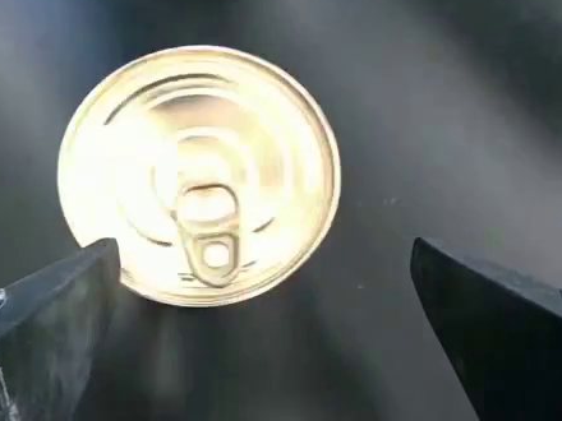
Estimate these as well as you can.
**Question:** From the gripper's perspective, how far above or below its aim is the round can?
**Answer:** 1.6 cm up

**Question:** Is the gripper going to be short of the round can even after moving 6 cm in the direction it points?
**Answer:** no

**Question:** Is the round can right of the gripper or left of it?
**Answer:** left

